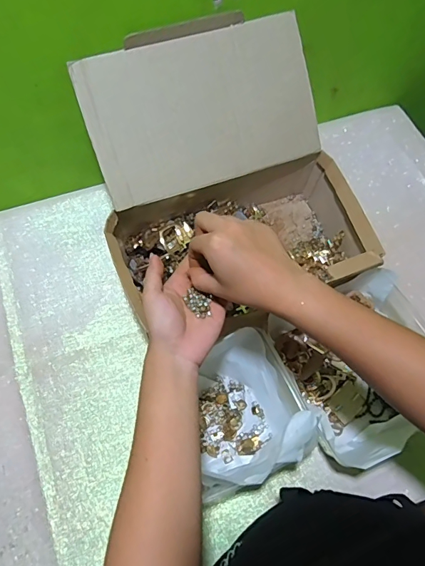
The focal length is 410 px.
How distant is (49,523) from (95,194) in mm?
475

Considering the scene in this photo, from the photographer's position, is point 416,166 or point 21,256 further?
point 416,166

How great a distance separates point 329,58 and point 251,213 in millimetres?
276

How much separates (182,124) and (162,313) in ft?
1.005

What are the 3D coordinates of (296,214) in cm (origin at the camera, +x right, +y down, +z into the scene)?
(13.9, -11.4, 68.9)

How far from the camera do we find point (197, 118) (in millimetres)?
569

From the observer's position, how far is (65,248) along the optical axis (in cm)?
65.1

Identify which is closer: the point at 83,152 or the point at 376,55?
the point at 83,152

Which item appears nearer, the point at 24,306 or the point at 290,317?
the point at 290,317

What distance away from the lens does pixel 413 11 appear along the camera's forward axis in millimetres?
659

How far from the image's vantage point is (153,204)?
0.572 m

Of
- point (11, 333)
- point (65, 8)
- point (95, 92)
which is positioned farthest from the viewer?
point (11, 333)

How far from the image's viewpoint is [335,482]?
516 millimetres

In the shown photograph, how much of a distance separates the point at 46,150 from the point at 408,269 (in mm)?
581

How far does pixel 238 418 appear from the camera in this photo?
535mm

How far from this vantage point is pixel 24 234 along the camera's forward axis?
658 millimetres

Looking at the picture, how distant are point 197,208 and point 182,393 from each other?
1.150 feet

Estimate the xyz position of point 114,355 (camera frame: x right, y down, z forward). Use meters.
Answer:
(-0.137, 0.101, 0.576)

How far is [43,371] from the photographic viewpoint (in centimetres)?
56.2

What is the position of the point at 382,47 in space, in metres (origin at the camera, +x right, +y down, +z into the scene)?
(0.288, -0.400, 0.702)

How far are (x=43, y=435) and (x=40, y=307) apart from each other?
0.589 ft

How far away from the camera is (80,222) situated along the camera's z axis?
66.9cm

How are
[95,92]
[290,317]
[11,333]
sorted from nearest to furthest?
[290,317] < [95,92] < [11,333]
